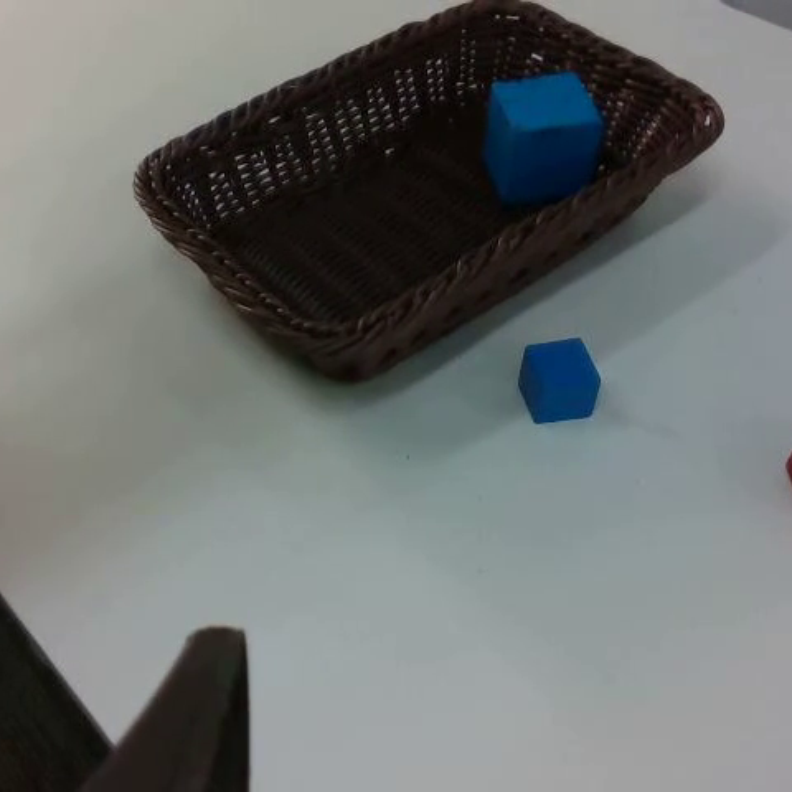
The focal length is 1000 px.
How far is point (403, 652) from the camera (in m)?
0.433
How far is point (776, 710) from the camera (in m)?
0.408
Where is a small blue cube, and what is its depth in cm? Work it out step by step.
Location: (560, 380)
Endpoints: (518, 385), (597, 375)
Apparent size = sqrt((597 - 518)^2 + (385 - 375)^2) = 80 px
Physical size: about 4.1 cm
Distance = focal length * physical size / apparent size = 1000 * 4.1 / 80 = 51.2 cm
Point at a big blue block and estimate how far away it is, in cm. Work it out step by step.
Location: (545, 122)
Endpoints: (484, 148), (603, 130)
Apparent size = sqrt((603 - 484)^2 + (148 - 130)^2) = 120 px
Physical size: about 7.0 cm
Distance = focal length * physical size / apparent size = 1000 * 7.0 / 120 = 58.3 cm
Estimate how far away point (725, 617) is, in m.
0.436
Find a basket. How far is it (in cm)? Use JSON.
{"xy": [335, 207], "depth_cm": 61.8}
